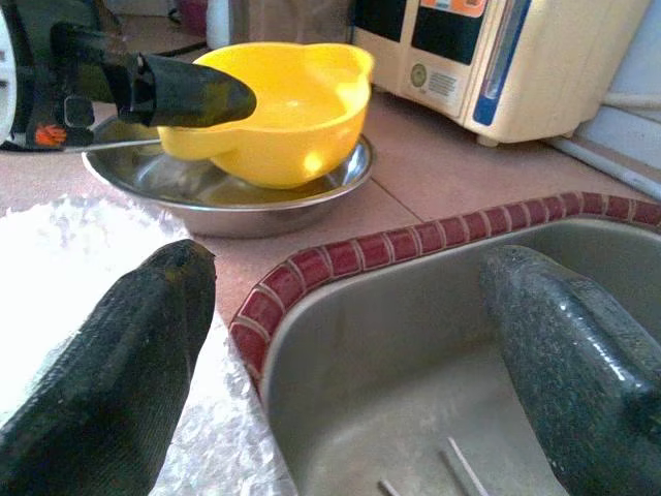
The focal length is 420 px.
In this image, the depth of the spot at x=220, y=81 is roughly 20 centimetres.
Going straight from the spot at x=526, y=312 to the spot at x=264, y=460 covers 8 centimetres.
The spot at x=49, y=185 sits 25 centimetres from the camera.
